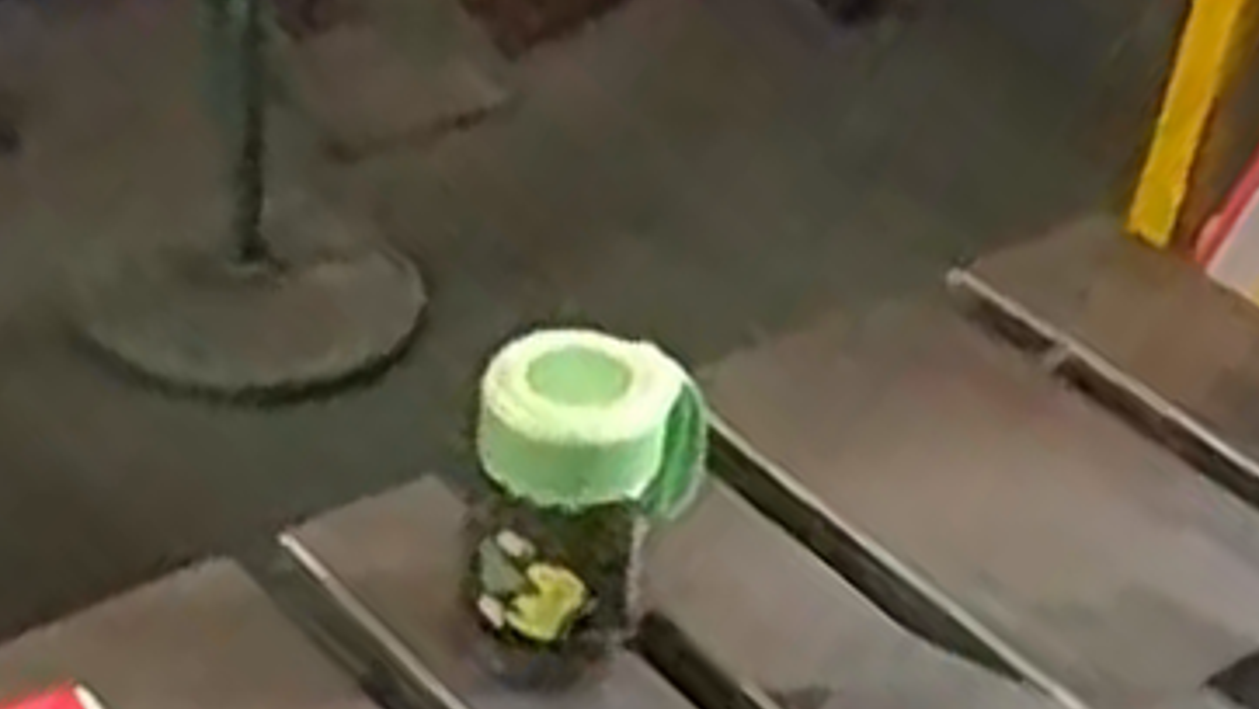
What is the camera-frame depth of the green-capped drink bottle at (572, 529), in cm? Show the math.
Edges: (594, 327), (569, 684)
Physical size across the line of sight ~ 13.0 cm
Apparent size = sqrt((594 - 569)**2 + (684 - 327)**2) = 358 px
Focal length ~ 2290 px
Depth = focal length * physical size / apparent size = 2290 * 13.0 / 358 = 83.2 cm
